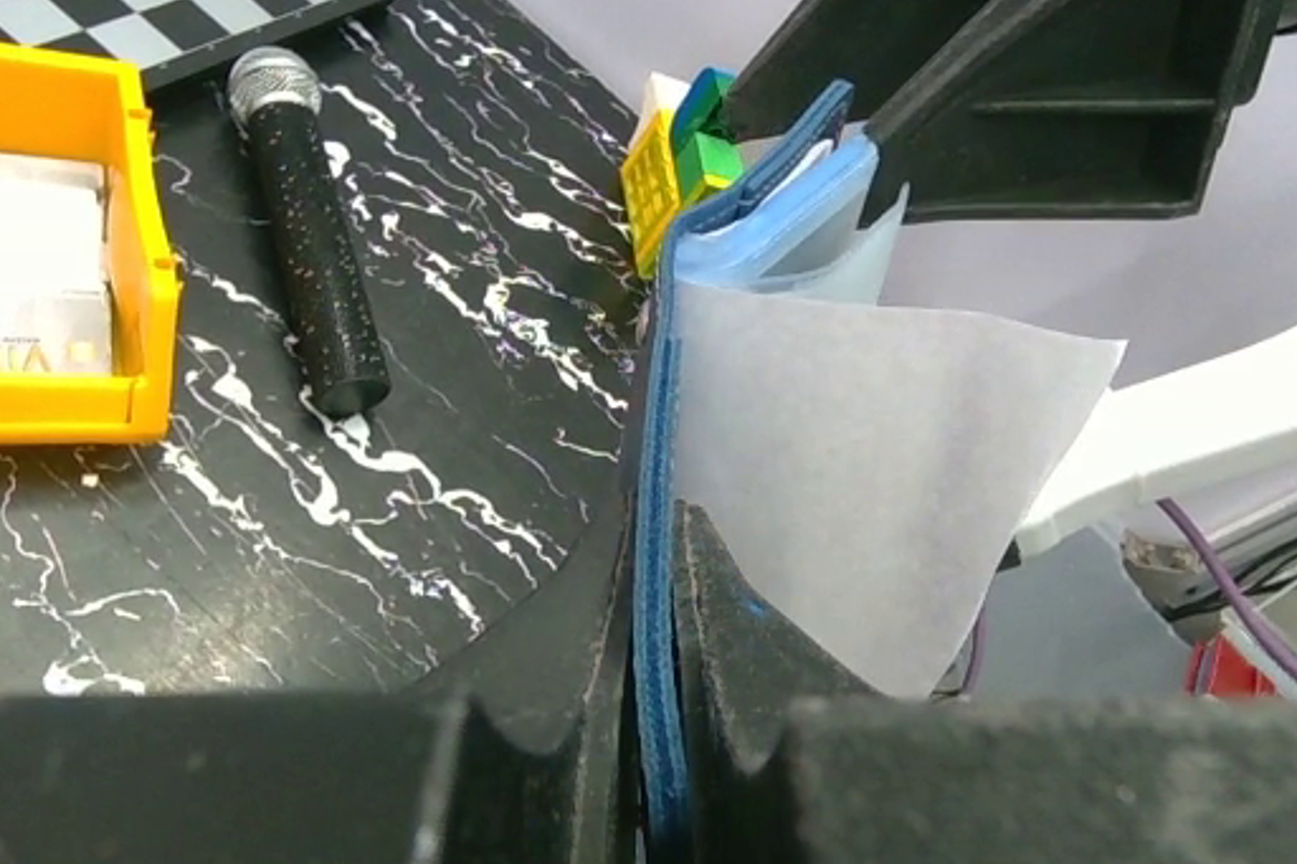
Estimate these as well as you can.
Question: Would a 7.4 cm gap between the fingers be wide enough for the black cylinder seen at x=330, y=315? Return a boolean.
Answer: True

Question: To sit in the horizontal centre of the image, should the black cylinder move right or left?
Answer: Right.

